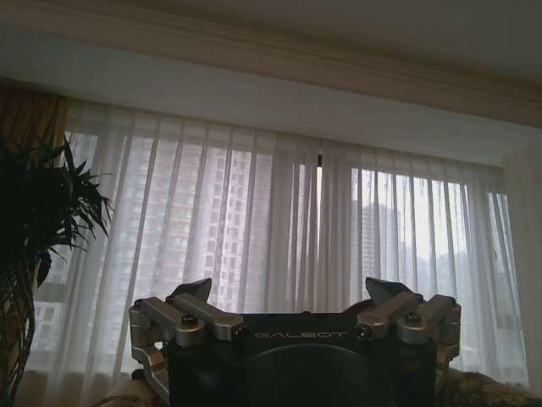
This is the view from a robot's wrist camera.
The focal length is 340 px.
[INFO] depth reading for the spot at x=13, y=52: 1.89 meters.
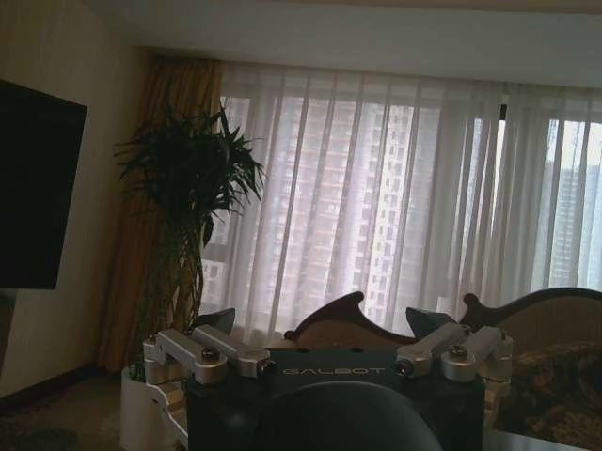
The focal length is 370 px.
[INFO] depth reading for the spot at x=415, y=31: 1.91 meters.
